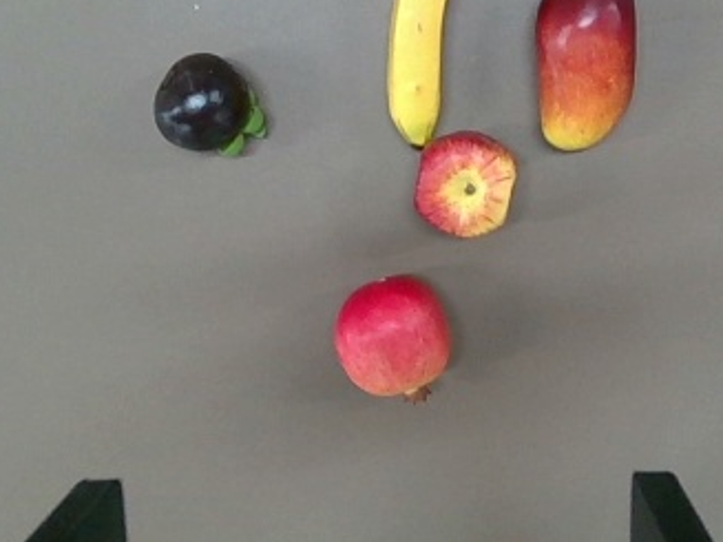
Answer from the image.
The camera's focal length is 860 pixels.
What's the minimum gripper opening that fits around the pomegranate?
The estimated width of the pomegranate is 7.5 cm.
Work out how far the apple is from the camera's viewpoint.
The camera sees the apple at a depth of 53.3 cm.
